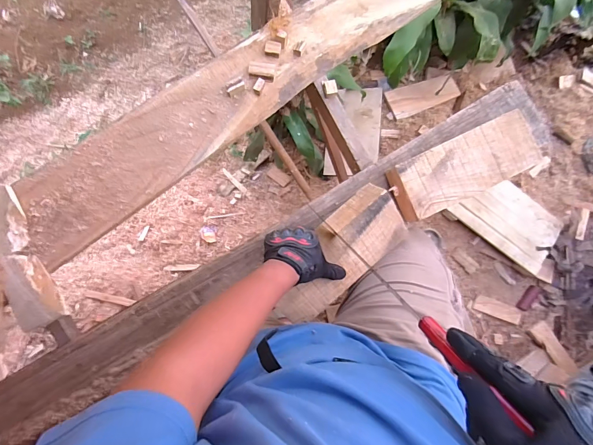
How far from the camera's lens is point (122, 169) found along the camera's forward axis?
696 millimetres

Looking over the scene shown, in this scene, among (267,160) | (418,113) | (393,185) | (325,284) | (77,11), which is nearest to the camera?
(325,284)

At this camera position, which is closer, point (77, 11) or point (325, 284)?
point (325, 284)

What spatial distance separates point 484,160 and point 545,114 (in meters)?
1.310

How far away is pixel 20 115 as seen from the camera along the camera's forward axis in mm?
1819

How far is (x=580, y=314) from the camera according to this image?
139.7 centimetres

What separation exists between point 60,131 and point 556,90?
260.4cm

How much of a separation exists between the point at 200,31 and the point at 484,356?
1.452 meters

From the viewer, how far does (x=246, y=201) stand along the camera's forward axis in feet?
5.005

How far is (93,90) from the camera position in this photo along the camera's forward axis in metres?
1.961

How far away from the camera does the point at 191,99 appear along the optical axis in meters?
0.714

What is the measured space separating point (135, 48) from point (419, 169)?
2.092 metres

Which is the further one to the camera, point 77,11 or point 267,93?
point 77,11

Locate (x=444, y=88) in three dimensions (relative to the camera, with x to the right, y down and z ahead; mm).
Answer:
(630, -576, 1481)

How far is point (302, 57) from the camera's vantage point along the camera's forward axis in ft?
2.435

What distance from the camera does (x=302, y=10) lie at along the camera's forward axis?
0.768 metres

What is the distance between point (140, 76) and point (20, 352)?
1610mm

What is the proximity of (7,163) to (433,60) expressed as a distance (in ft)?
7.485

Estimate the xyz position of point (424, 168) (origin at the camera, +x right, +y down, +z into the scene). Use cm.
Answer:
(24.8, -10.6, 67.3)

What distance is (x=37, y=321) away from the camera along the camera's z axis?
63.4 centimetres

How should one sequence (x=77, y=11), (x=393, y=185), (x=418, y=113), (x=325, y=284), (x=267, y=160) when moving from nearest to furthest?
(x=325, y=284)
(x=393, y=185)
(x=418, y=113)
(x=267, y=160)
(x=77, y=11)

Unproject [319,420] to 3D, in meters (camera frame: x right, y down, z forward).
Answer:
(0.019, 0.169, 0.288)
